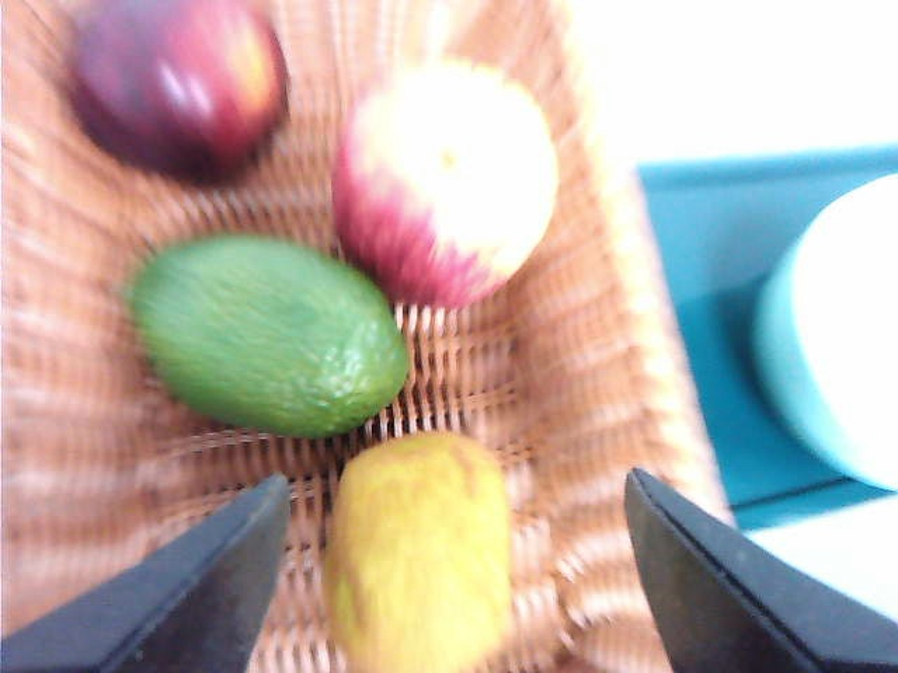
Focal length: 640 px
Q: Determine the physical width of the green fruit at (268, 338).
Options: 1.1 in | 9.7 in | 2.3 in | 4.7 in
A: 2.3 in
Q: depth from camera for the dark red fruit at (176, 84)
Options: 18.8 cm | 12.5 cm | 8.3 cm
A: 18.8 cm
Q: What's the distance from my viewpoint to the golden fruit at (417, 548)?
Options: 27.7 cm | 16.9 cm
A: 16.9 cm
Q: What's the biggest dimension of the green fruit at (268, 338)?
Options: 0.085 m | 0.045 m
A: 0.085 m
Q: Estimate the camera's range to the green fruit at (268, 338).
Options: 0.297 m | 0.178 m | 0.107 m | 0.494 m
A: 0.178 m
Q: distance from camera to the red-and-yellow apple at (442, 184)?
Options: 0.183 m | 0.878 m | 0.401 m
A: 0.183 m
